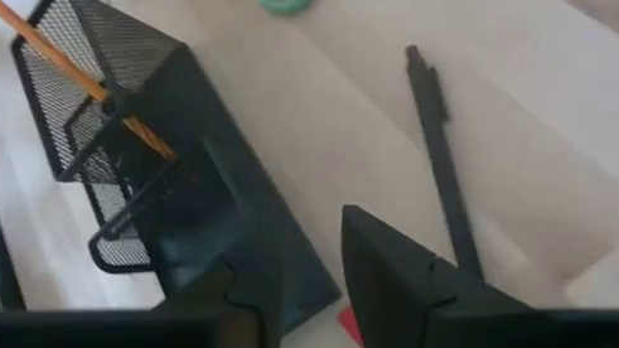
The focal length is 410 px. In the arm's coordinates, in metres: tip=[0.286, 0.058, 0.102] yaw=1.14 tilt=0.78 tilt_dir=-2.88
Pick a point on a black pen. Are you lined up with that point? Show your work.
Black pen: pixel (444, 169)
Going straight down, the gripper lands at: (427, 233)
Gap right in the image: about 0.011 m
Gap up in the image: about 0.031 m
Image right, in the arm's axes = (cos(yaw), sin(yaw)) = (cos(1.14), sin(1.14)) = (0.418, 0.909)
Image up, in the arm's axes = (-sin(yaw), cos(yaw)) = (-0.909, 0.418)
Move = gap right * image right + gap up * image up = 0.011 * (0.418, 0.909) + 0.031 * (-0.909, 0.418) = (-0.024, 0.023) m
New position = tip + move = (0.286, 0.058) + (-0.024, 0.023) = (0.262, 0.081) m
Length of the move = sqrt((-0.024)^2 + 0.023^2) = 0.033 m
Lined up (within 0.02 m)? 0.033 >= 0.02, so no
